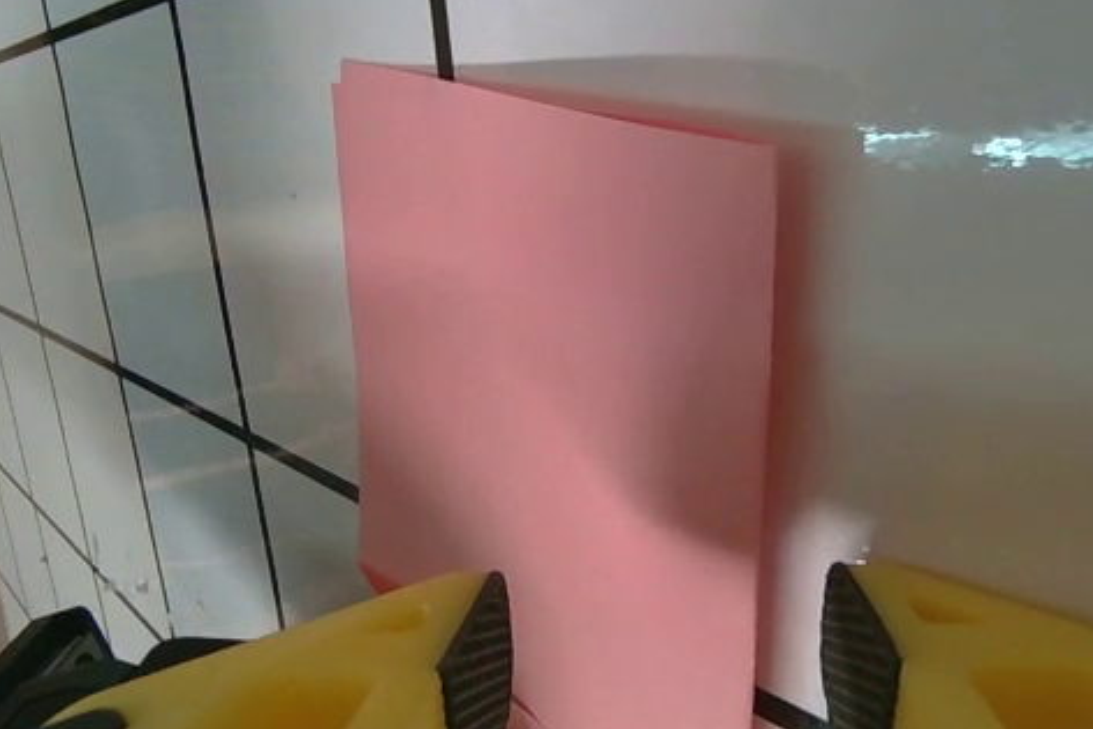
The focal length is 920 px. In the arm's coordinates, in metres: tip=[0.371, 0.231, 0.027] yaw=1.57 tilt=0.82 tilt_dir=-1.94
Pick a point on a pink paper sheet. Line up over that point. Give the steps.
Pink paper sheet: at (563, 267)
Spot straight below the gripper: (753, 566)
Gap right in the picture ~ -0.030 m
Gap up in the picture ~ 0.031 m
Picture right, in the arm's axes = (cos(yaw), sin(yaw)) = (cos(1.57), sin(1.57)) = (0.001, 1.000)
Picture up, in the arm's axes = (-sin(yaw), cos(yaw)) = (-1.000, 0.001)
Move = gap right * picture right + gap up * picture up = -0.030 * (0.001, 1.000) + 0.031 * (-1.000, 0.001) = (-0.031, -0.030) m
Goal = tip + move = (0.371, 0.231) + (-0.031, -0.030) = (0.340, 0.201) m
Distance to move = sqrt((-0.031)**2 + (-0.030)**2) = 0.043 m
Lined up before moving (within 0.02 m)? 0.043 >= 0.02, so no
